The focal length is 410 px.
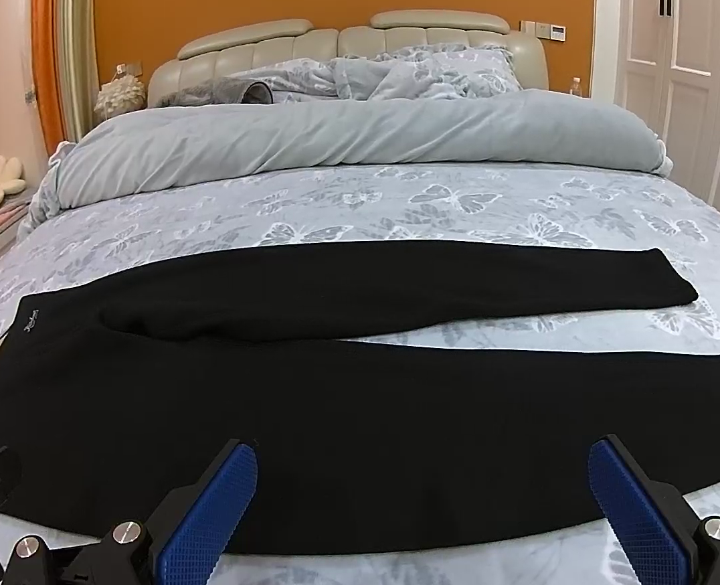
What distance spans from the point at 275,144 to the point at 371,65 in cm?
56.8

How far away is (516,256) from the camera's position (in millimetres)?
464

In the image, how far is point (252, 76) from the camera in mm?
1326

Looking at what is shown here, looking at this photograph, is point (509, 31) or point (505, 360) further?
point (509, 31)

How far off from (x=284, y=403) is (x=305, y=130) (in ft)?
2.53

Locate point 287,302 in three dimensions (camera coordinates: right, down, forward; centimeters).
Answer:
(-7.0, 0.9, 39.8)

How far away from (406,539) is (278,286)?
29.0cm

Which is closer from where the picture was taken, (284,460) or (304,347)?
(284,460)

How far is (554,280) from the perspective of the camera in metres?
0.41

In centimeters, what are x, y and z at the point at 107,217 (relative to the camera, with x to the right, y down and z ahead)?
(-61.6, -19.1, 86.0)

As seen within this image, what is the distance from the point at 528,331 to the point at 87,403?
40.9cm

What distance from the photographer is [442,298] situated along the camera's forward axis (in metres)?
0.40

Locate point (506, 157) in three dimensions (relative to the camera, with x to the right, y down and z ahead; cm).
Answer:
(32.0, -31.0, 86.0)

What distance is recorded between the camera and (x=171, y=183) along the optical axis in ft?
3.17

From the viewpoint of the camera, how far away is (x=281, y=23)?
1647mm

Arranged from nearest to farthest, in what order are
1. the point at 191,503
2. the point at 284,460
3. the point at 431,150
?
1. the point at 191,503
2. the point at 284,460
3. the point at 431,150

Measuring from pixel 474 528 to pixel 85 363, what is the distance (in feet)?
1.23

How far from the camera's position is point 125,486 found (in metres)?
0.24

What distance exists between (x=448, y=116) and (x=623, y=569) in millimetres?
894

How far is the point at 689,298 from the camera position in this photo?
363mm

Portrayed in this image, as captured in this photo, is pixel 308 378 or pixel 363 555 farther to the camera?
pixel 308 378

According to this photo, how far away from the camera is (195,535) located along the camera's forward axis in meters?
0.08

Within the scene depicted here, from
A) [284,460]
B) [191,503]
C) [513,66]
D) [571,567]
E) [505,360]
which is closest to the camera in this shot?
[191,503]
